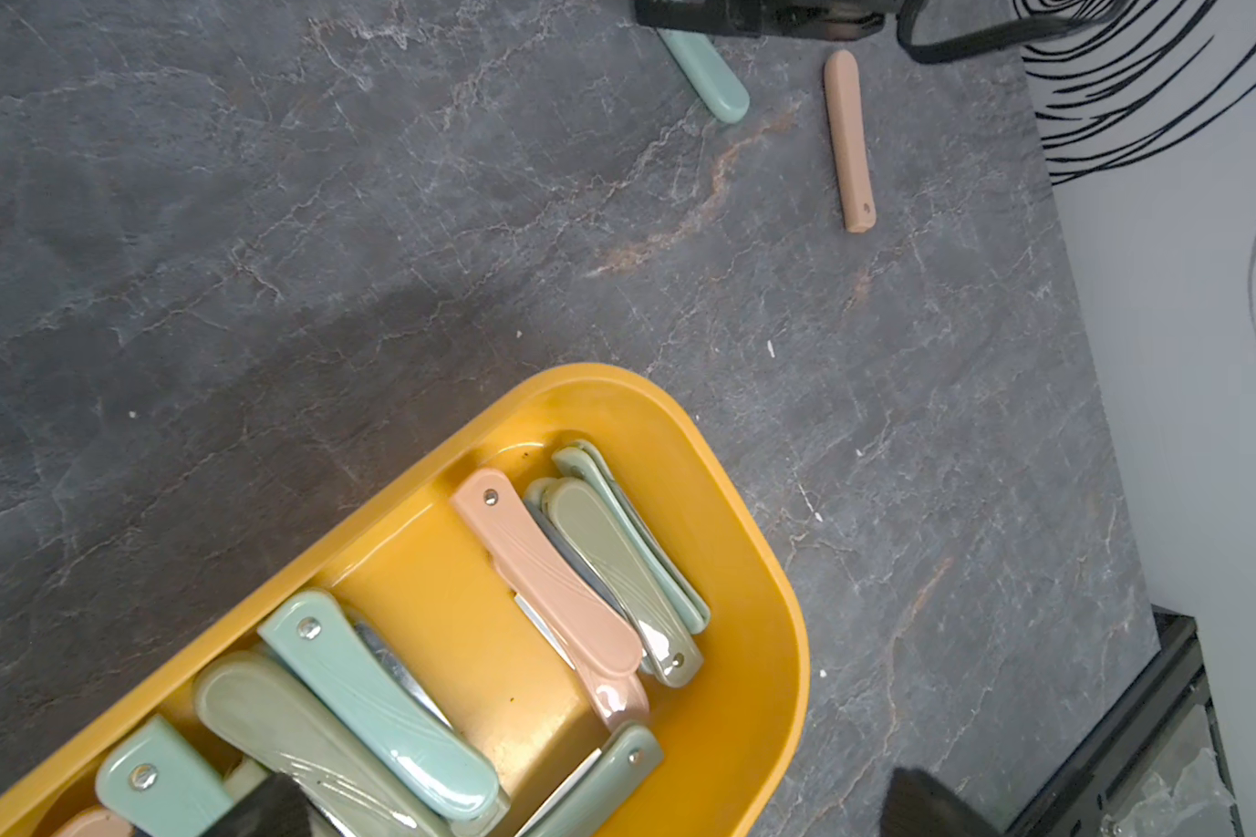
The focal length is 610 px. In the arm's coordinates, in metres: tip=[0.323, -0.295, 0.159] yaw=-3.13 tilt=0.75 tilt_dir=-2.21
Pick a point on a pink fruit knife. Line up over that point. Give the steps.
Pink fruit knife: pixel (850, 147)
Going straight down, the gripper lands at: (393, 642)
Offset right in the image: about 0.249 m
Offset up in the image: about 0.242 m
Image right, in the arm's axes = (cos(yaw), sin(yaw)) = (cos(-3.13), sin(-3.13)) = (-1.000, -0.012)
Image up, in the arm's axes = (-sin(yaw), cos(yaw)) = (0.012, -1.000)
Move = offset right * image right + offset up * image up = 0.249 * (-1.000, -0.012) + 0.242 * (0.012, -1.000) = (-0.246, -0.245) m
New position = tip + move = (0.323, -0.295) + (-0.246, -0.245) = (0.077, -0.540) m
Length of the move = sqrt((-0.246)^2 + (-0.245)^2) = 0.347 m
Lined up to begin with (within 0.02 m)? 0.347 >= 0.02, so no
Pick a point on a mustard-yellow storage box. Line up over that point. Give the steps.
Mustard-yellow storage box: pixel (766, 751)
Going straight down, the gripper lands at: (393, 642)
Offset right in the image: about 0.125 m
Offset up in the image: about -0.040 m
Image right, in the arm's axes = (cos(yaw), sin(yaw)) = (cos(-3.13), sin(-3.13)) = (-1.000, -0.012)
Image up, in the arm's axes = (-sin(yaw), cos(yaw)) = (0.012, -1.000)
Move = offset right * image right + offset up * image up = 0.125 * (-1.000, -0.012) + (-0.040) * (0.012, -1.000) = (-0.125, 0.038) m
New position = tip + move = (0.323, -0.295) + (-0.125, 0.038) = (0.198, -0.257) m
Length of the move = sqrt((-0.125)^2 + 0.038^2) = 0.131 m
Lined up to begin with (within 0.02 m)? 0.131 >= 0.02, so no
